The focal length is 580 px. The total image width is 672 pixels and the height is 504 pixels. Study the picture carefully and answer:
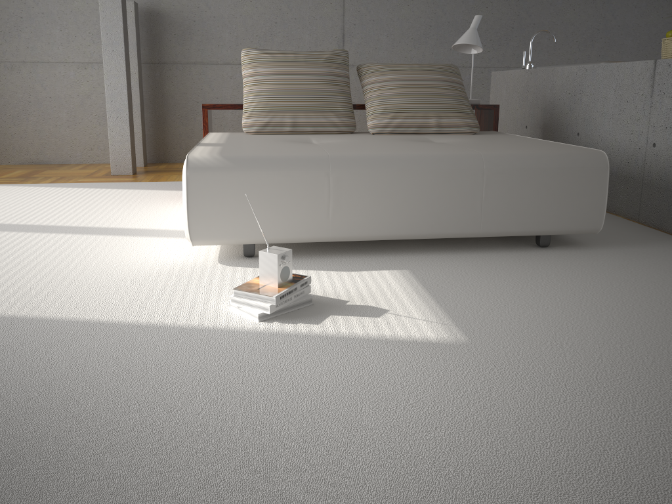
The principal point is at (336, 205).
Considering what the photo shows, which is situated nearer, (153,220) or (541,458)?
(541,458)

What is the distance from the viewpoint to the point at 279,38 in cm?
646

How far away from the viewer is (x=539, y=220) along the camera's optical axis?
2973mm

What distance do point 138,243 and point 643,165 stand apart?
3082 mm

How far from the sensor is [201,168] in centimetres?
269

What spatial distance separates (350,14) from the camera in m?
6.51

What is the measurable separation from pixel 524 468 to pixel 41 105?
250 inches

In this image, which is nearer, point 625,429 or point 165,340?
point 625,429

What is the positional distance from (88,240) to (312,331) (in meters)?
1.76

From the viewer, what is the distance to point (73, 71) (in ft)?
20.4

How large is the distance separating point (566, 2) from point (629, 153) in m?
3.75

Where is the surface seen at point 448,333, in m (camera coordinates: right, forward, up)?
(0.39, 2.00, -0.44)

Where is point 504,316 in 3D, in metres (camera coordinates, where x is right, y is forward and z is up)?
(0.63, 2.16, -0.41)

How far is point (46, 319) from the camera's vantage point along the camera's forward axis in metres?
2.11

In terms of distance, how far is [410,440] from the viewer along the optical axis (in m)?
1.39

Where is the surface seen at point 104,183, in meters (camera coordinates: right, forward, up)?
(-2.04, 5.11, 0.20)

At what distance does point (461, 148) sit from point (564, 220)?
65cm

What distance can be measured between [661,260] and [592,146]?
1510 millimetres

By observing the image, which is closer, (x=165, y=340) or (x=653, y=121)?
(x=165, y=340)

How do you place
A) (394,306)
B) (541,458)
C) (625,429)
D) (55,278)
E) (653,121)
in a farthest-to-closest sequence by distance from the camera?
(653,121) > (55,278) > (394,306) > (625,429) > (541,458)

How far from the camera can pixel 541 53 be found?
691 centimetres

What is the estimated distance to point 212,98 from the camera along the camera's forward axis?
649 cm

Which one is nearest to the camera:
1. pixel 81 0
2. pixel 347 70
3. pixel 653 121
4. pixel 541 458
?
pixel 541 458
